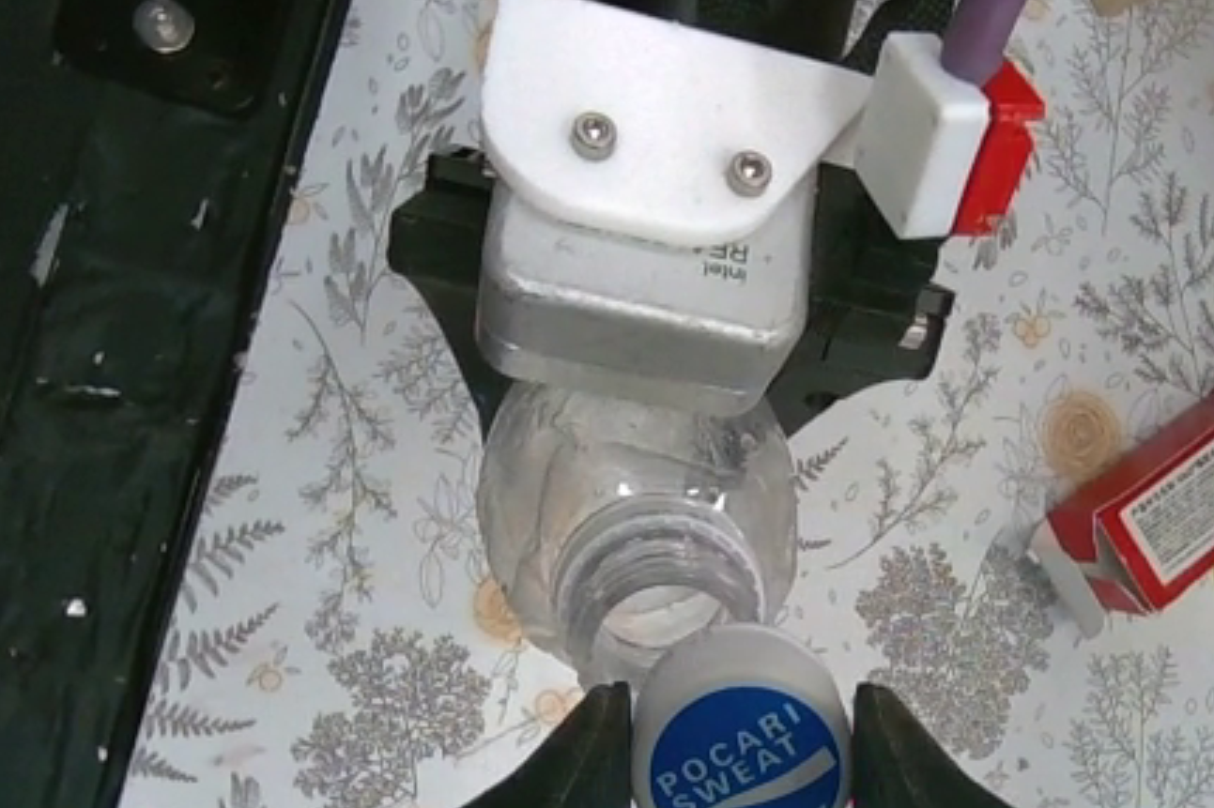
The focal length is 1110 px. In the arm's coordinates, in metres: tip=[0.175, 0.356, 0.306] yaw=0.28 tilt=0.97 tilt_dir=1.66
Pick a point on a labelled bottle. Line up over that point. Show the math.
Labelled bottle: pixel (637, 522)
Where the gripper would land: (745, 711)
Gap right in the picture ≈ -0.013 m
Gap up in the picture ≈ 0.027 m
Picture right, in the arm's axes = (cos(yaw), sin(yaw)) = (cos(0.28), sin(0.28)) = (0.961, 0.276)
Picture up, in the arm's axes = (-sin(yaw), cos(yaw)) = (-0.276, 0.961)
Move = gap right * picture right + gap up * picture up = -0.013 * (0.961, 0.276) + 0.027 * (-0.276, 0.961) = (-0.020, 0.022) m
New position = tip + move = (0.175, 0.356) + (-0.020, 0.022) = (0.155, 0.378) m
Length of the move = sqrt((-0.020)^2 + 0.022^2) = 0.030 m
Lined up before the move (within 0.02 m)? 0.030 >= 0.02, so no
